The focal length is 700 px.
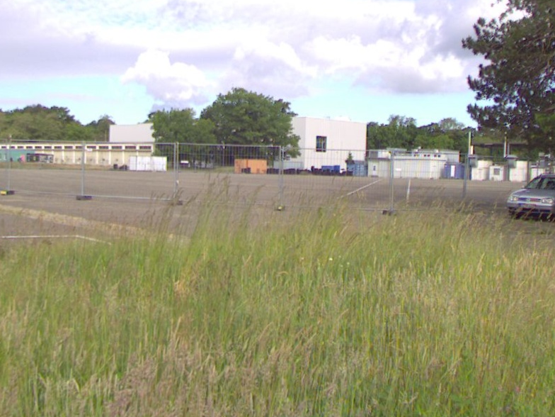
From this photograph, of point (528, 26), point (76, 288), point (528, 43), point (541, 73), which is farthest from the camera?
point (541, 73)

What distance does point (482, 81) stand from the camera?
97.3 feet

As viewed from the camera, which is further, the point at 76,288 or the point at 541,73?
the point at 541,73

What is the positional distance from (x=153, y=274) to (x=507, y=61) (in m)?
23.7

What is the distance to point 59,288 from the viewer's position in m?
5.50

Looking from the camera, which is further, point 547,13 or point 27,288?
point 547,13

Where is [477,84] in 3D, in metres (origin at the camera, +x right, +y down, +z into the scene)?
(8.19, -4.95, 29.53)

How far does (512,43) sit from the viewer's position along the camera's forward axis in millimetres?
27075

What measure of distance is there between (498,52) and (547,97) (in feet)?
8.04

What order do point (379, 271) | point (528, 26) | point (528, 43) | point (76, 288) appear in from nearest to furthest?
point (379, 271) → point (76, 288) → point (528, 26) → point (528, 43)

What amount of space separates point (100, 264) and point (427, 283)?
2.83m

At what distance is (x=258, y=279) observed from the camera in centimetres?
585

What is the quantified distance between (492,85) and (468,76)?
1.02 metres

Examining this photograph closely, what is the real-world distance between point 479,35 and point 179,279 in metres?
24.2

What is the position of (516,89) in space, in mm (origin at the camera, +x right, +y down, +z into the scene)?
(9532, -4615, 28913)

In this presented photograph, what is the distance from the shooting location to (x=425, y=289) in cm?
626

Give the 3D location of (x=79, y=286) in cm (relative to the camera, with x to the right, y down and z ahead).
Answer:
(-161, 60, 562)

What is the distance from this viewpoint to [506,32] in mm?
22832

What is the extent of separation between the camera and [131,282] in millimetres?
5497

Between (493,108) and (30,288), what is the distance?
2415 centimetres

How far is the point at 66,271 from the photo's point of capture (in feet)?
20.8

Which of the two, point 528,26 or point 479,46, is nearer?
point 528,26

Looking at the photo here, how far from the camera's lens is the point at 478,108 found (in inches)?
1067
